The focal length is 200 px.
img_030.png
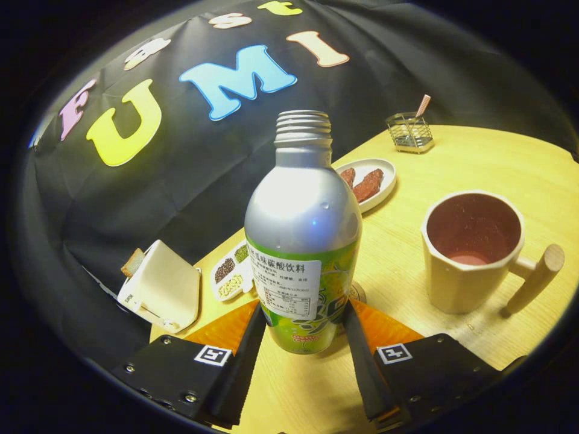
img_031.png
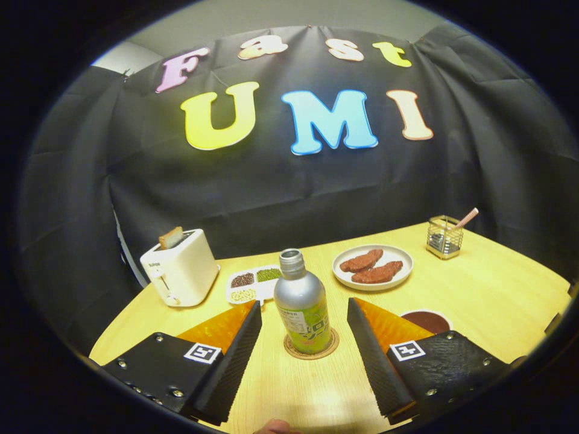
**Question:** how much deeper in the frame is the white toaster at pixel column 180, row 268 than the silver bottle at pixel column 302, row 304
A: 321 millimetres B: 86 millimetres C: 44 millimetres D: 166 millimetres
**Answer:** D

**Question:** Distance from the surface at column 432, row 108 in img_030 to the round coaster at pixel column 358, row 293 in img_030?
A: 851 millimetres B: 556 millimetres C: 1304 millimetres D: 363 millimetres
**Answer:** A

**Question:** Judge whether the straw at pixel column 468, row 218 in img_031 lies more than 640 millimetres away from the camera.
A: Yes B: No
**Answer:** B

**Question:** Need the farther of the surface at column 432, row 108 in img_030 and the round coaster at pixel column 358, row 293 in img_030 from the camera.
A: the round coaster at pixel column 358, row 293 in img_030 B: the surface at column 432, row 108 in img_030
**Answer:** B

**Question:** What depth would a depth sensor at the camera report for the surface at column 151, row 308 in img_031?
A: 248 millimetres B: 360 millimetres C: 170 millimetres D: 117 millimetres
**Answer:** B

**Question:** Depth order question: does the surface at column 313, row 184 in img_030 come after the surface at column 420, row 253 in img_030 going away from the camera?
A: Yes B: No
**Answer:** B

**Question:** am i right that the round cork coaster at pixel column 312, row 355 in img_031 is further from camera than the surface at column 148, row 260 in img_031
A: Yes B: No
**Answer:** B

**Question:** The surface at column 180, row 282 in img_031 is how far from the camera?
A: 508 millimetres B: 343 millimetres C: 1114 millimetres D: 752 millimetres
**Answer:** B

